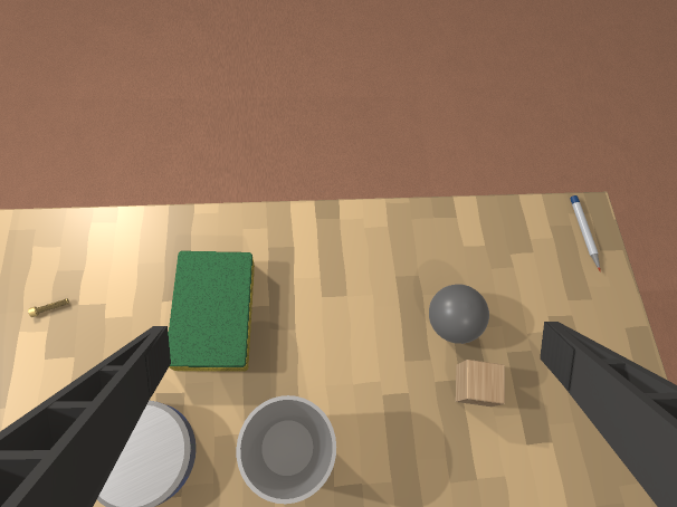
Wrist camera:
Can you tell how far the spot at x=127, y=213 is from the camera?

51.9cm

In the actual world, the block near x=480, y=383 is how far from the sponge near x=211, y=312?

25.4cm

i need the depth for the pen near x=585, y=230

55.1cm

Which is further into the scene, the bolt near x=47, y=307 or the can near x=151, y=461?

the bolt

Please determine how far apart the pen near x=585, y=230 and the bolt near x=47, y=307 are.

56.2cm

